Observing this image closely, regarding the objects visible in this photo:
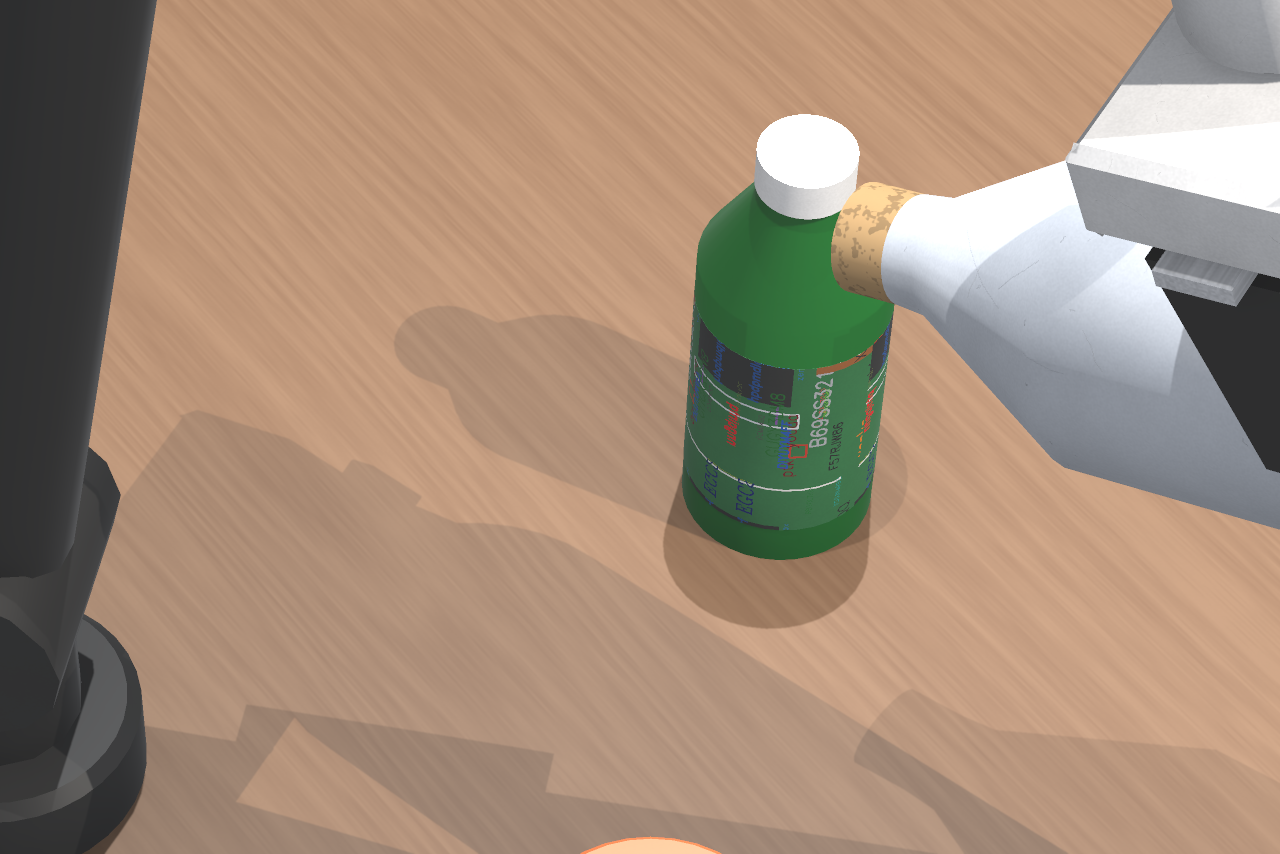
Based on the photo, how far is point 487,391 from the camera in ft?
4.439

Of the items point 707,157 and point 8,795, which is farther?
point 707,157

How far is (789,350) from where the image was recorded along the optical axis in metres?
1.236

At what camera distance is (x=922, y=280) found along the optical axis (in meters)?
1.073

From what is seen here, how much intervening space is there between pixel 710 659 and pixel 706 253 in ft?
0.427

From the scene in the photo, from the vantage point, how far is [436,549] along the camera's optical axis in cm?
131.0

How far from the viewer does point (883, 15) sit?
4.831 feet

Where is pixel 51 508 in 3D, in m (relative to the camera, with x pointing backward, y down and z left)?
(-1.126, 0.022, 0.159)

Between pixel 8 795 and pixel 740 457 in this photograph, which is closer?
pixel 8 795

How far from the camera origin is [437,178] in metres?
1.414

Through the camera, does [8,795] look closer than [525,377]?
Yes

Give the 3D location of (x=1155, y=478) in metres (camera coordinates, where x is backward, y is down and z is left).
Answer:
(-1.028, 0.013, -0.127)

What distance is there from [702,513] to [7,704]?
25.1 centimetres

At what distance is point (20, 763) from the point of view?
120.9 cm

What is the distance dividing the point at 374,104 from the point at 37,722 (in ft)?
1.041

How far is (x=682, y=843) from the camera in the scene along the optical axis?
3.535ft

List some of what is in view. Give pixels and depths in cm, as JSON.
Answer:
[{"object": "bottle", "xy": [783, 357], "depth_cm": 123.9}]

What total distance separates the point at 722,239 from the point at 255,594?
0.189 m
